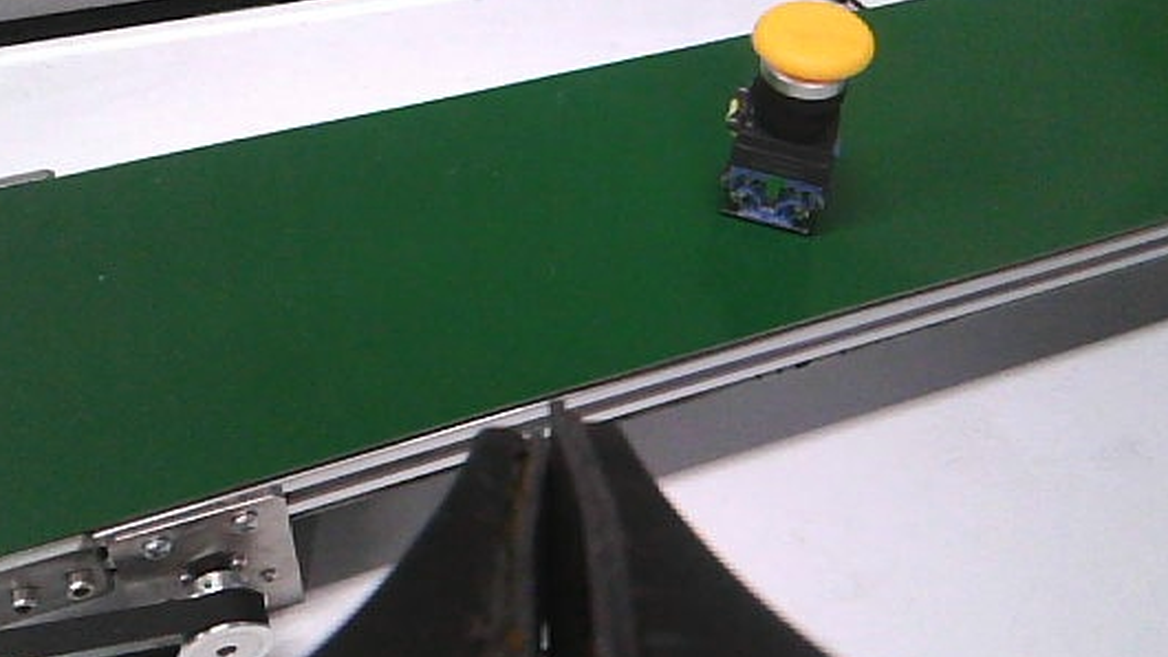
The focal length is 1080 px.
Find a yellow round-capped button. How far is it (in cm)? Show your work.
Position in the image: (807, 38)
Opposite edges: (752, 40), (873, 40)
Apparent span = 873 - 752 = 121 px
Actual span: about 3.7 cm
Distance from the camera = focal length * actual span / apparent span = 1080 * 3.7 / 121 = 33.0 cm
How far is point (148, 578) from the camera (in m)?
0.313
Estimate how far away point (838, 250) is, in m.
0.378
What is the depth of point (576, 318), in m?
0.357
